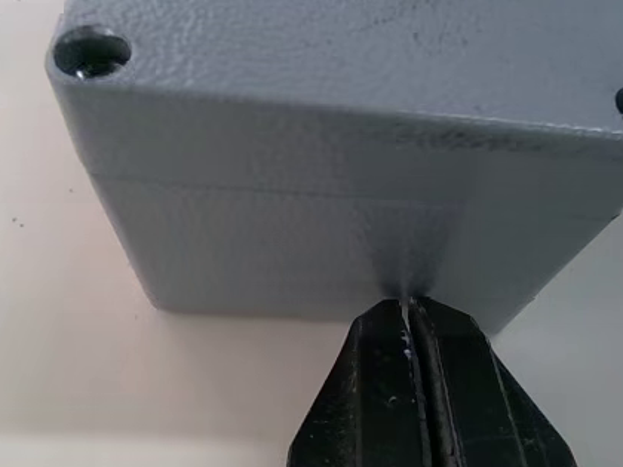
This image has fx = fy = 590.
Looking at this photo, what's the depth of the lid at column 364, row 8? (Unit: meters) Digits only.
0.069
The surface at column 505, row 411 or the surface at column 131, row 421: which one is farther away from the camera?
surface at column 131, row 421
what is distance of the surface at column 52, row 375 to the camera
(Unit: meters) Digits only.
0.111
